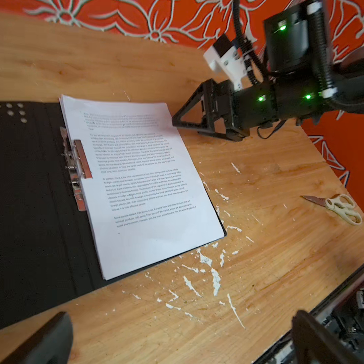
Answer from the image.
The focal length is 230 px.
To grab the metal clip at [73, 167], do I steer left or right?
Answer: left
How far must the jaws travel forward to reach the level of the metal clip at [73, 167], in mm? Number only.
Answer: 270
